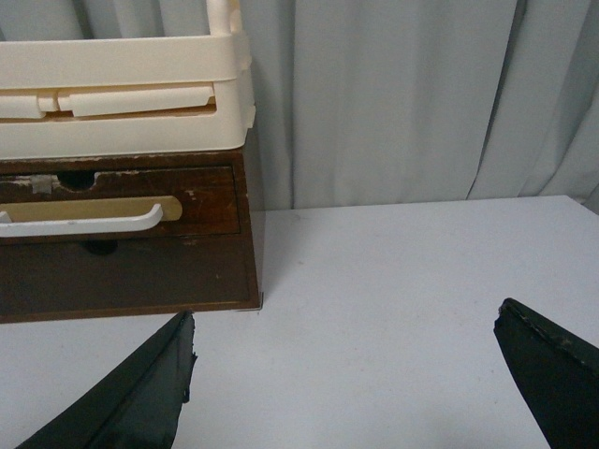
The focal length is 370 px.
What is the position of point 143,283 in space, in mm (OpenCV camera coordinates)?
(-187, 66, 444)

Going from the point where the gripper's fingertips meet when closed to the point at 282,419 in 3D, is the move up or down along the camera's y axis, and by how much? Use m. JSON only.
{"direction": "down", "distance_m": 0.156}

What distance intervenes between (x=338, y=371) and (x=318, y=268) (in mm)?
183

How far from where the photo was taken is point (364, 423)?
0.343m

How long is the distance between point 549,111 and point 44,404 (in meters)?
0.812

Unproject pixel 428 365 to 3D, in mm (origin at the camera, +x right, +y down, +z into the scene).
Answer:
(138, 147, 398)

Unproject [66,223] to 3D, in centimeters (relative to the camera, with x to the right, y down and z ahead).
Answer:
(-24.0, -0.6, 38.1)

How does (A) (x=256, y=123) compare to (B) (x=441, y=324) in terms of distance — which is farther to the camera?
(A) (x=256, y=123)

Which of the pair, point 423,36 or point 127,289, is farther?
point 423,36

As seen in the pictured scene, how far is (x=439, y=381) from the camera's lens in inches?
14.99

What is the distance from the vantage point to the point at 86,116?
13.56 inches

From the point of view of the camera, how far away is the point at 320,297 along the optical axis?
0.496m

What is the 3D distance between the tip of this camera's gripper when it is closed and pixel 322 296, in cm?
40.4

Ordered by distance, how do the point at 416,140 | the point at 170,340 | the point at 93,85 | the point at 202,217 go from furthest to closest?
the point at 416,140, the point at 202,217, the point at 93,85, the point at 170,340

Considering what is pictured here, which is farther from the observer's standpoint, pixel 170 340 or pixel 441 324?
pixel 441 324

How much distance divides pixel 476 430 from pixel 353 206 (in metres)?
0.448

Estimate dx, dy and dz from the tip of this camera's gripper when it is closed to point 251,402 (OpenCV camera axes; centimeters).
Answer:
(-5.5, 14.8, 26.3)

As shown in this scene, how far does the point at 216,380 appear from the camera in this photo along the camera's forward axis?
0.386 m

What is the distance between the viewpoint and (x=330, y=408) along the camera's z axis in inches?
14.07

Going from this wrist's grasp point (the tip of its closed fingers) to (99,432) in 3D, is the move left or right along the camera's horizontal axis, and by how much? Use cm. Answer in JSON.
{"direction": "left", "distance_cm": 4.1}

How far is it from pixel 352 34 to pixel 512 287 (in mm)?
424

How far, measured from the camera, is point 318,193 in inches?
27.21

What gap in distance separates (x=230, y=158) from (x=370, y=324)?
0.836 ft

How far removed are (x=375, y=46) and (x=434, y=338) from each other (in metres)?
0.416

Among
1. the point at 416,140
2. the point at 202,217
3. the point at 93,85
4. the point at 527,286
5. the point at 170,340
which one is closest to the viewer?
the point at 170,340

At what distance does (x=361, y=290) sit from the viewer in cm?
50.8

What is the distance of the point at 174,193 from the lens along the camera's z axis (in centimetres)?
38.5
